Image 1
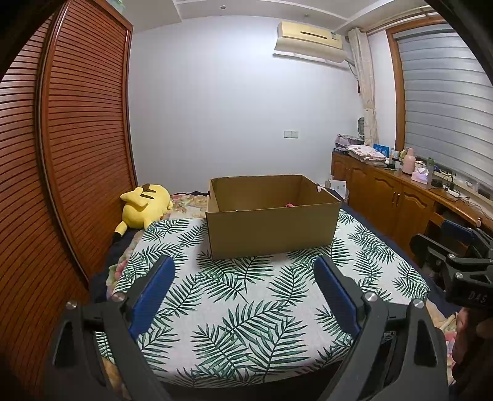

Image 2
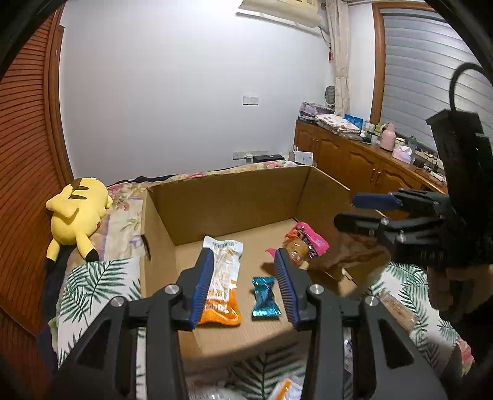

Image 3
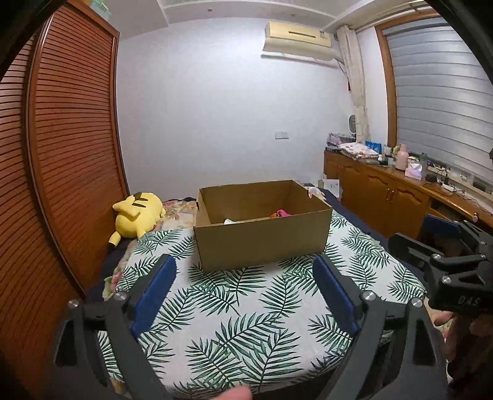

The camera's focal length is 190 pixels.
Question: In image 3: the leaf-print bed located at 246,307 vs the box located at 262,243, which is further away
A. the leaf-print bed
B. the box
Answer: B

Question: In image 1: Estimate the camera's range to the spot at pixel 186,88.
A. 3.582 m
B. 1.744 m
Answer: B

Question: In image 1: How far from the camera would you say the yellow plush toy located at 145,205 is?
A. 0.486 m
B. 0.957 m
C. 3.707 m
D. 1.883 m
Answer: B

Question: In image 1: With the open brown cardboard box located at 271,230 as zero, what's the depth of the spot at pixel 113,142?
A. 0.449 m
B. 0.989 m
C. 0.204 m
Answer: A

